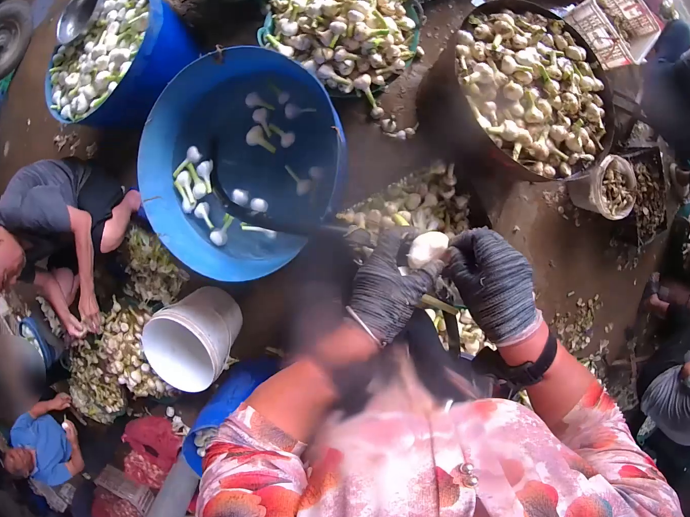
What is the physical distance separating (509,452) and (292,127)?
2.956ft

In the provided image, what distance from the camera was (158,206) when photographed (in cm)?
81.7

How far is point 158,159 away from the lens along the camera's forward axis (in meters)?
0.787

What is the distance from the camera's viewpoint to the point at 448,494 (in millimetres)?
166

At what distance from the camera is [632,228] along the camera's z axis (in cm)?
107.7

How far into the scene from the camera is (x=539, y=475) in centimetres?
16.4

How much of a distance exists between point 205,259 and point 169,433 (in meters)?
1.149

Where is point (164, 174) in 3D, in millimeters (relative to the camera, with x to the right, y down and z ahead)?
(-571, -257, 838)

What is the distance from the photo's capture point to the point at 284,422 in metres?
0.304

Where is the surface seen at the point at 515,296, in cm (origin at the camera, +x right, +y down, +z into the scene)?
(17.6, 4.1, 28.9)

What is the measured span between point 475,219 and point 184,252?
35.54 inches

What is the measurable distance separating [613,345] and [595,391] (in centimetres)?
167.6

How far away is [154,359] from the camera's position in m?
0.996

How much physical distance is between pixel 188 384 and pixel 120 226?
60.9cm

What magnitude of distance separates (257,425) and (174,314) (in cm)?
85.2

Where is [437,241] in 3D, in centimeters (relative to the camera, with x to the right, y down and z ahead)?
(10.6, -2.0, 35.1)

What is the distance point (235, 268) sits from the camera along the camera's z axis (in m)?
0.857

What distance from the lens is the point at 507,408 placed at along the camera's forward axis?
0.249 m
